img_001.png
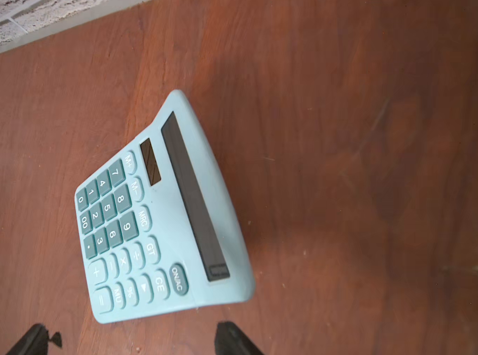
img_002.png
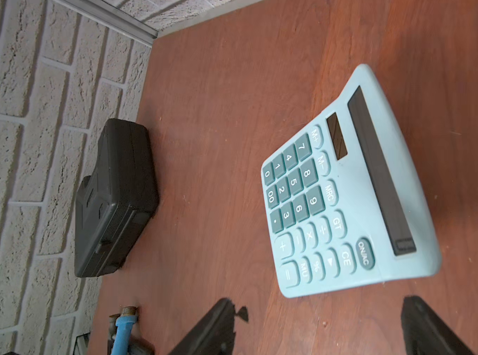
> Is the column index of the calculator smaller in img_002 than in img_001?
No
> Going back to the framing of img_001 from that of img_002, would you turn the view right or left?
Right
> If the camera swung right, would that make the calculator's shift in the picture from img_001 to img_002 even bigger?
No
